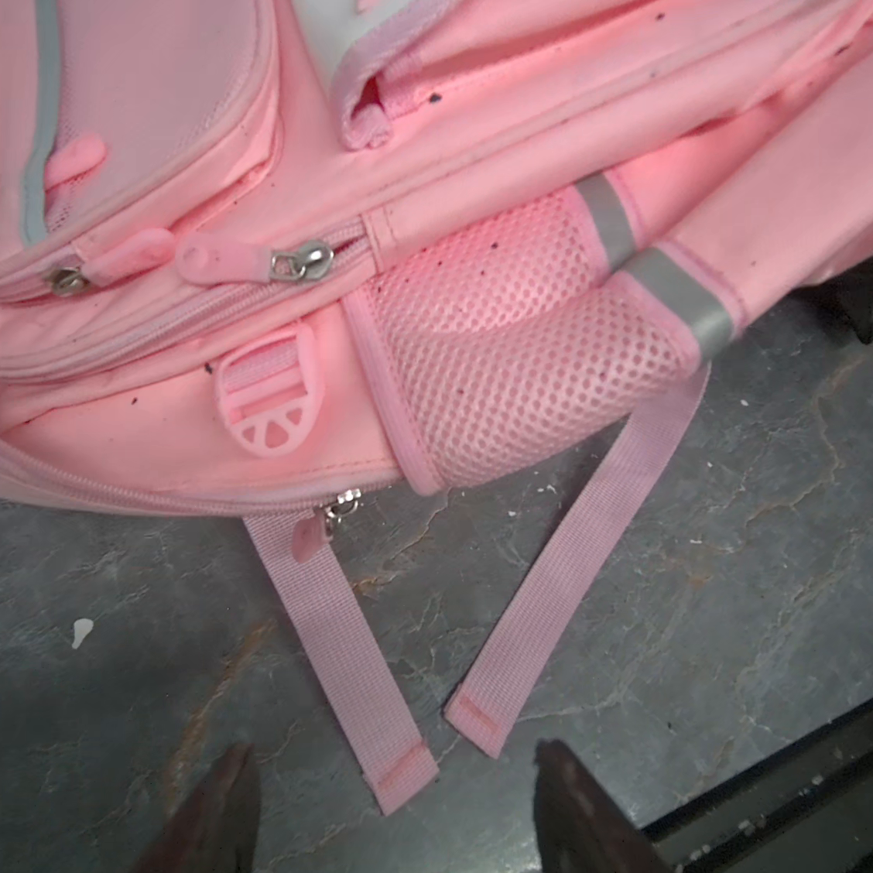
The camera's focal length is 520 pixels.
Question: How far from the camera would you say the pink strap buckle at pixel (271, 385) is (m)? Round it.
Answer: roughly 0.15 metres

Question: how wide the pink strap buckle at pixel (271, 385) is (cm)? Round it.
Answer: roughly 3 centimetres

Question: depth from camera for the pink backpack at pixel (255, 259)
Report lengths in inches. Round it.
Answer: roughly 5 inches

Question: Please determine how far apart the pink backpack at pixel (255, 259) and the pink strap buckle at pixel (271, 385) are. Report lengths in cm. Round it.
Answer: roughly 3 centimetres

